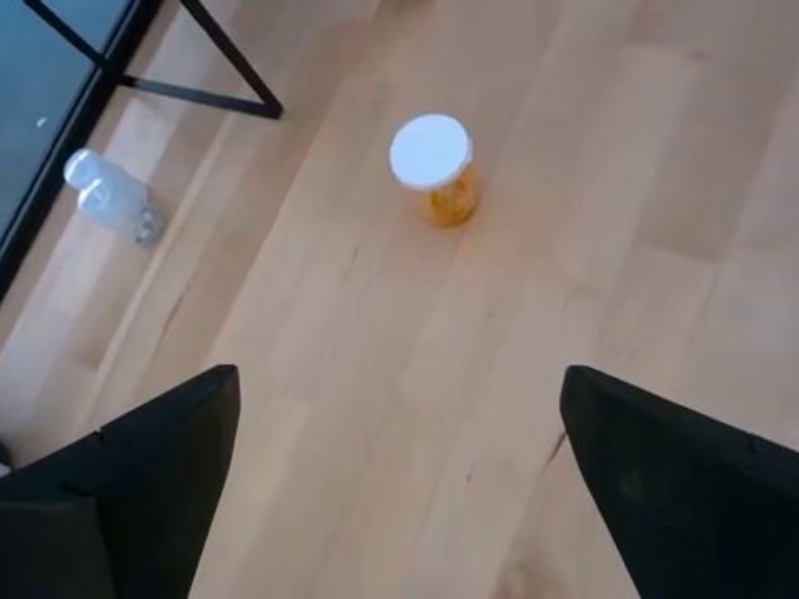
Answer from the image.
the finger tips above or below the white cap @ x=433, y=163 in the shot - Below
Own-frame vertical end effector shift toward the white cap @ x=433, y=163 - Up
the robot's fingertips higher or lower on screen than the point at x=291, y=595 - Higher
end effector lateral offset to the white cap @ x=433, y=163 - Right 3.6 centimeters
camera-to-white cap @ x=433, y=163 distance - 29.9 centimeters
